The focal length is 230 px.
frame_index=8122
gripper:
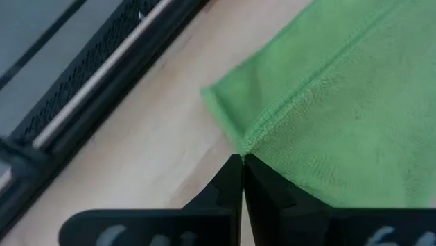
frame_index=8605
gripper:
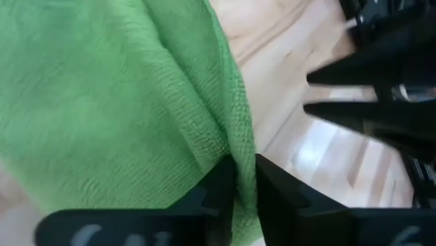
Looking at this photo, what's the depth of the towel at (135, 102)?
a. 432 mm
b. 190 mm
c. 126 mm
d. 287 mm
c.
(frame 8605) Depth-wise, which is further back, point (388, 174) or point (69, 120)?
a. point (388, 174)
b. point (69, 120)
a.
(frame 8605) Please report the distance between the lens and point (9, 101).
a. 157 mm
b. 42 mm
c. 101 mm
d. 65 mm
c.
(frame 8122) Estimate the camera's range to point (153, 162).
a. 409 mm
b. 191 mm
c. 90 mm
b.
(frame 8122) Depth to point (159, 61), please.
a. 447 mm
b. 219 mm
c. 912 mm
b.
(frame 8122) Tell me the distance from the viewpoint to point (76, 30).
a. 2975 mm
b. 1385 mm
b.
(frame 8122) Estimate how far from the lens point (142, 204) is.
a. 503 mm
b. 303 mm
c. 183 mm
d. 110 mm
c.
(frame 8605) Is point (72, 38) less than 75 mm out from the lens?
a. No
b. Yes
a.
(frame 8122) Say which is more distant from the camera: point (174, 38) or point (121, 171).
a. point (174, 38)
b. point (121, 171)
a.
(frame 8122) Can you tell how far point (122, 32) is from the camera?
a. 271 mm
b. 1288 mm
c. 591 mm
c.
